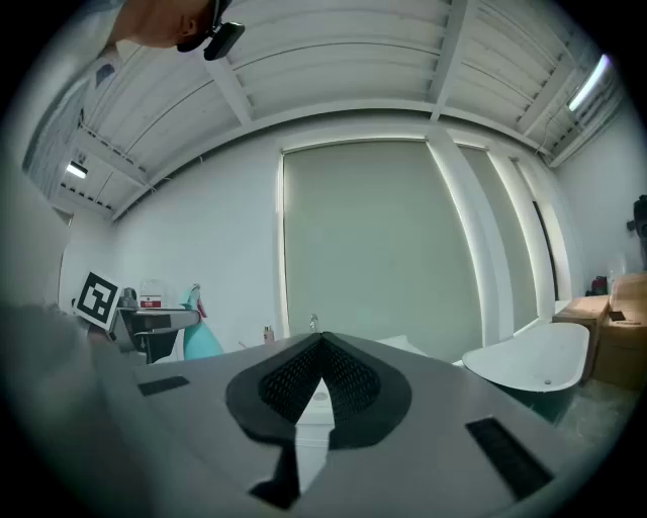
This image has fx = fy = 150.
**Question:** Can you measure the point at [295, 204] to the point at [218, 348] in cm? Roughly is fine. Say it as you would aloud.
**Answer:** One hundred twenty-five centimetres.

**Question:** Work out how far the point at [218, 348] is from the camera's viewpoint. Report lengths in cm. Roughly is fine. Say it as you would aloud.
**Answer:** Twenty-two centimetres.

**Question:** Would you say the point at [295, 204] sits under 70 centimetres away from the camera? Answer yes or no.
**Answer:** No.

**Question:** how far is the point at [198, 187] from the point at [406, 163] in real life
Report lengths in cm. Roughly is fine. Say it as you would aloud.
**Answer:** Two hundred twenty-four centimetres.

**Question:** I'd like the distance from the camera to the point at [428, 133]. Report lengths in cm. Roughly is fine. Say it as you would aloud.
**Answer:** One hundred twenty-four centimetres.

**Question:** Depth of the point at [406, 163] from the viewer in cm? Roughly is fine. Say it as you would aloud.
**Answer:** One hundred twenty-nine centimetres.

**Question:** The point at [347, 218] is how far from the camera in cm? Roughly is fine. Say it as you would aloud.
**Answer:** One hundred twenty-two centimetres.

**Question:** How far is the point at [441, 144] from me, looking through this camera in cm? Roughly is fine. Say it as you would aloud.
**Answer:** One hundred sixteen centimetres.

